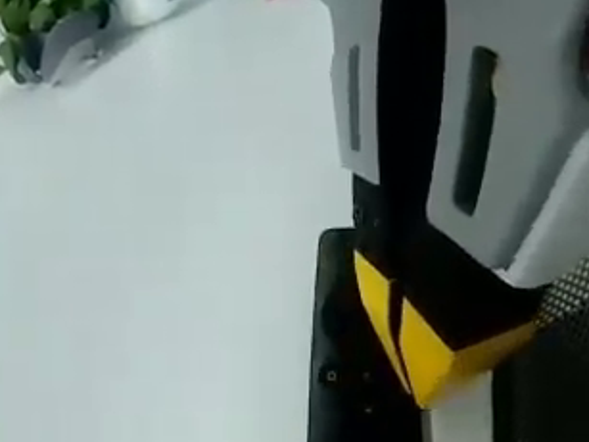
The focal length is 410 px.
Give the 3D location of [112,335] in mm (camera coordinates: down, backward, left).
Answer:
(50, -176, 90)

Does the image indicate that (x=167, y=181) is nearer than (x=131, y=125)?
Yes

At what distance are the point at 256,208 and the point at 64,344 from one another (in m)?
0.125

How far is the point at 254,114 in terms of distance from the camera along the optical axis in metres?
0.288

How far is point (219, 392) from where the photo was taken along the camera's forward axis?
0.147m

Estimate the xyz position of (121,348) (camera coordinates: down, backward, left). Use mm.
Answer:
(55, -169, 82)

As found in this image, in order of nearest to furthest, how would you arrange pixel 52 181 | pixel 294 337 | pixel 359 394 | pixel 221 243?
1. pixel 359 394
2. pixel 294 337
3. pixel 221 243
4. pixel 52 181

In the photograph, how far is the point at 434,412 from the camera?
12.4cm

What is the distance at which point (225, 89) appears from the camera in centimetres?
32.9

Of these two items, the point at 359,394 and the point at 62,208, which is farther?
the point at 62,208

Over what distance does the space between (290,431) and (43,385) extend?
13.1 centimetres

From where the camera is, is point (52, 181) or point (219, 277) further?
point (52, 181)

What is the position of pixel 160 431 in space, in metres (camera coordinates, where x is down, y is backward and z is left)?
(0.079, -0.139, 0.057)

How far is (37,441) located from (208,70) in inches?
13.08

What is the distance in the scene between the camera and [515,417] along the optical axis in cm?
12.3

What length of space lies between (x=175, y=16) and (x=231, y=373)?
0.607 meters

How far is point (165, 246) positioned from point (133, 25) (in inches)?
21.44

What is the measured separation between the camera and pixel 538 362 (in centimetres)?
13.0

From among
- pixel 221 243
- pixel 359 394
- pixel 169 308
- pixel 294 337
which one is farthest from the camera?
pixel 221 243

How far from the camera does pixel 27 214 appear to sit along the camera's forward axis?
267 mm

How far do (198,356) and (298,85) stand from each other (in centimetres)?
22.5

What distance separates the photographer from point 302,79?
12.52 inches

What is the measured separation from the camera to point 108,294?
19.3cm
